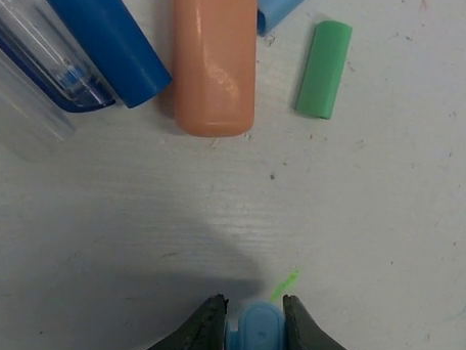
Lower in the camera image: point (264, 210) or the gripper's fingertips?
The gripper's fingertips
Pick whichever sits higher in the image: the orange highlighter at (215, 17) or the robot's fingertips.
The orange highlighter at (215, 17)
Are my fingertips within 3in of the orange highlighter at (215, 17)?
No
